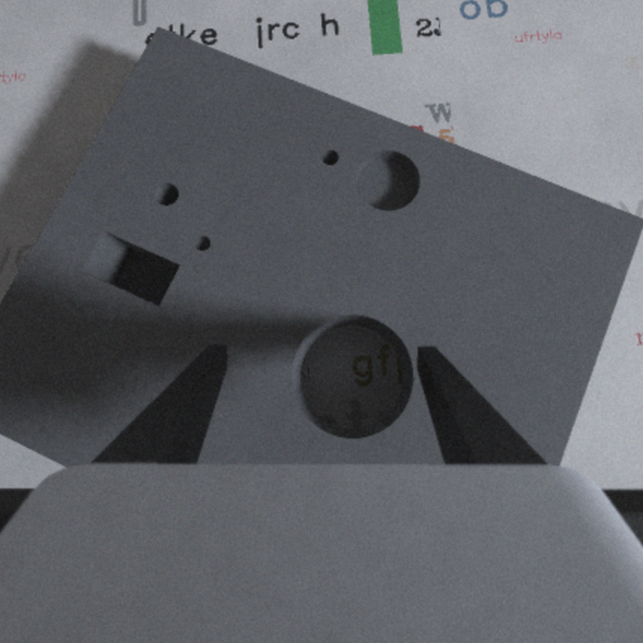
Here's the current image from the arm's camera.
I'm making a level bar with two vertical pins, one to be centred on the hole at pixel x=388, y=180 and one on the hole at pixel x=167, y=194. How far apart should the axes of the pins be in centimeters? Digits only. 7.9
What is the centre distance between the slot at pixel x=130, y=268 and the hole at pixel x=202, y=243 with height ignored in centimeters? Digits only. 2.6
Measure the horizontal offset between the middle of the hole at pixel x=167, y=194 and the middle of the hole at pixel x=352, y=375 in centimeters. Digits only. 9.2
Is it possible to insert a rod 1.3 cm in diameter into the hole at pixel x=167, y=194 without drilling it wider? No
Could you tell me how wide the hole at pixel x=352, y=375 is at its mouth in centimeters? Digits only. 4.1
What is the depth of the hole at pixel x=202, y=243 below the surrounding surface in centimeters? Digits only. 0.6
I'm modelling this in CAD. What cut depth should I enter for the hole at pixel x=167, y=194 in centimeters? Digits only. 1.2
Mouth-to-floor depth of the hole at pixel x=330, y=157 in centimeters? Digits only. 1.0
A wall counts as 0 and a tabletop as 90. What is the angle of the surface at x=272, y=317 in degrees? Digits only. 90
